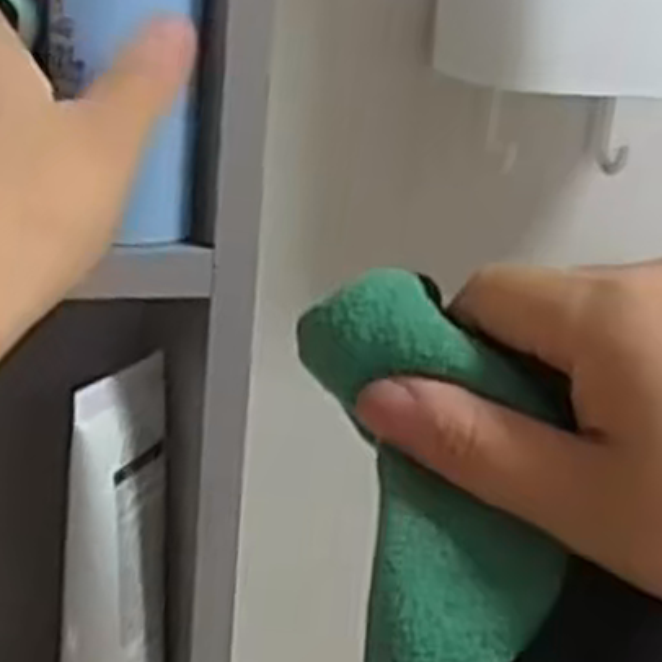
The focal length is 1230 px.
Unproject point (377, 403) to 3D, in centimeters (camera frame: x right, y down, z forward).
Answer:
(1.1, 1.7, 29.1)

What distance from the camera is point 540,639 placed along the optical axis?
27.4 cm

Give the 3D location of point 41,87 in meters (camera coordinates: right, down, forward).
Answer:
(-0.076, -0.064, 0.327)

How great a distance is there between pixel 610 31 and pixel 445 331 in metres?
0.233

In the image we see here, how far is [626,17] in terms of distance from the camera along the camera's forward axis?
1.548 ft

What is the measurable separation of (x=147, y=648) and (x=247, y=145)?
0.616 feet

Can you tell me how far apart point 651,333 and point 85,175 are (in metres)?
0.152

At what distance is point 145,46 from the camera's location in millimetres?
353

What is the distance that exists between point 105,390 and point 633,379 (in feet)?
0.705

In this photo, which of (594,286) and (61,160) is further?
(61,160)

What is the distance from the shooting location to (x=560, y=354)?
273mm

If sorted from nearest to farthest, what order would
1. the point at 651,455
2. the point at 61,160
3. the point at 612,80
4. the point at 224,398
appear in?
the point at 651,455 < the point at 61,160 < the point at 224,398 < the point at 612,80

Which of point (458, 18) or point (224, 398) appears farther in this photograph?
point (458, 18)

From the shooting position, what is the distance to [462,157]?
583 millimetres

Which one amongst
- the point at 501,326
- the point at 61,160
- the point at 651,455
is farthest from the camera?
the point at 61,160

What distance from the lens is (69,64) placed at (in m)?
0.378

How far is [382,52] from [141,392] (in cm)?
22.1

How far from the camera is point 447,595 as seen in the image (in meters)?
0.273

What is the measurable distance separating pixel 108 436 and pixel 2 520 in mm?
117

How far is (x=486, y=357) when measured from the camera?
28.9cm

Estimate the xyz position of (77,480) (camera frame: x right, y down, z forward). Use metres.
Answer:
(-0.085, 0.050, 0.415)

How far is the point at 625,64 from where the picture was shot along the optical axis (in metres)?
0.481
